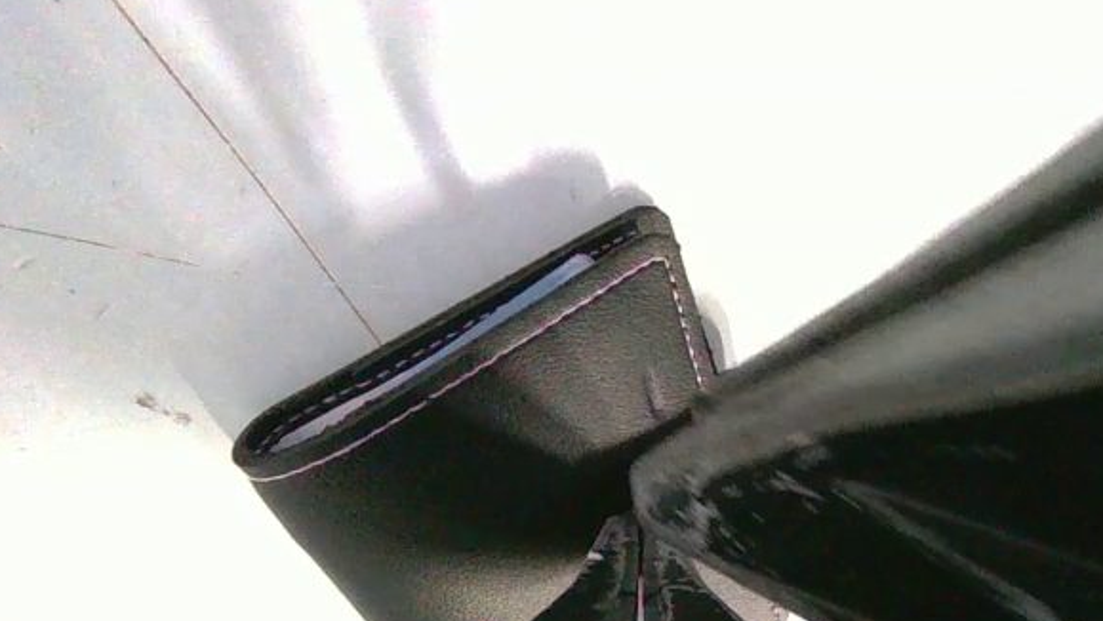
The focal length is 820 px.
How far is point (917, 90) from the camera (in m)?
0.161
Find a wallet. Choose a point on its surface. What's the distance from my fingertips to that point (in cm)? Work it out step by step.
Where the fingertips would meet: pixel (642, 540), depth ≈ 14.9 cm
Wallet: pixel (435, 467), depth ≈ 12.4 cm
Ahead = object depth - fingertip depth = 12.4 - 14.9 = -2.5 cm
Right of the fingertips ≈ -3.1 cm
Down from the fingertips ≈ -1.4 cm
Total distance = √(ahead² + right² + down²) = √((-2.5)² + (-3.1)² + (-1.4)²) = 4.2 cm
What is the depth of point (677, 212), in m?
0.145
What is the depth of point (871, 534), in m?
0.087
